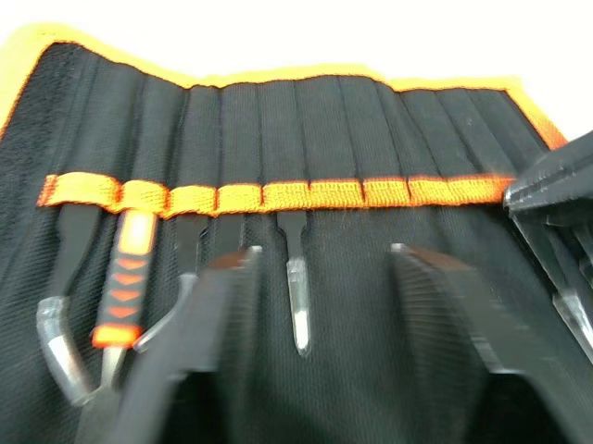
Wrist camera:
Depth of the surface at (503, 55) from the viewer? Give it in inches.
Around 7.4in.
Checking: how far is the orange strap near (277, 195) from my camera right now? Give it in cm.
Around 12.0cm.
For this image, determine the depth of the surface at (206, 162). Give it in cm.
Around 12.8cm.
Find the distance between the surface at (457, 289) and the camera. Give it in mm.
Around 70mm.
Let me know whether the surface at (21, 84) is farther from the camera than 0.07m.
Yes.
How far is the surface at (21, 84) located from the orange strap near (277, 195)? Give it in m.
Around 0.095m.
